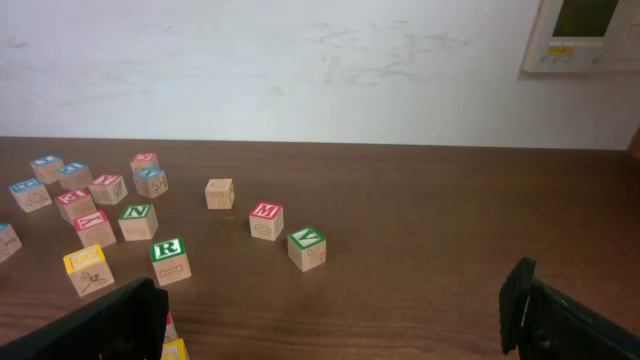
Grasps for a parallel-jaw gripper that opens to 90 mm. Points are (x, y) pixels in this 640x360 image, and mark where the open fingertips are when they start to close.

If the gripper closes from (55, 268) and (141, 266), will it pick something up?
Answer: Yes

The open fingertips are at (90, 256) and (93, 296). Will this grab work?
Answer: Yes

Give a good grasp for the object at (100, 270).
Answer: [[60, 289], [121, 263]]

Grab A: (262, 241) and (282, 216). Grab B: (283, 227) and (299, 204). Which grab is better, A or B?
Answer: A

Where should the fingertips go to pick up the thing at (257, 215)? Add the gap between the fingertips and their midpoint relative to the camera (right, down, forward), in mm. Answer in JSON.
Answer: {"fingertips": [[248, 222], [288, 232]], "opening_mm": 54, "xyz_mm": [-58, 57, 387]}

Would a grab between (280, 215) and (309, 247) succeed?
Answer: No

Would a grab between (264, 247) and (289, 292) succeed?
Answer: No

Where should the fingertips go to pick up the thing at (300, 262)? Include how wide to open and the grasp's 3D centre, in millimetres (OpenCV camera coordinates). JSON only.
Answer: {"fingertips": [[284, 264], [327, 246]], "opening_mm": 53, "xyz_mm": [-11, 81, 346]}

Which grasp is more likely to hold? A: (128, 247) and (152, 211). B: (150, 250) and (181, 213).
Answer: A

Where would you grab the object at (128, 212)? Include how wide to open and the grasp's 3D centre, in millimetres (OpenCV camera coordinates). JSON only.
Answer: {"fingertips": [[127, 247], [163, 211]], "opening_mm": 69, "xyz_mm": [-202, 58, 383]}

